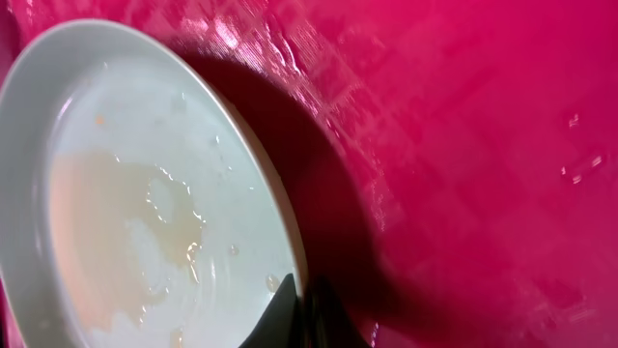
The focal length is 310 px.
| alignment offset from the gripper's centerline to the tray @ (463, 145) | 3.9 centimeters right; 4.5 centimeters up |
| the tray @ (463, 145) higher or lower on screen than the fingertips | higher |
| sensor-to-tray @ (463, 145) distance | 7.7 centimeters |
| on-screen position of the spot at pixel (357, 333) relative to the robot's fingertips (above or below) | below |
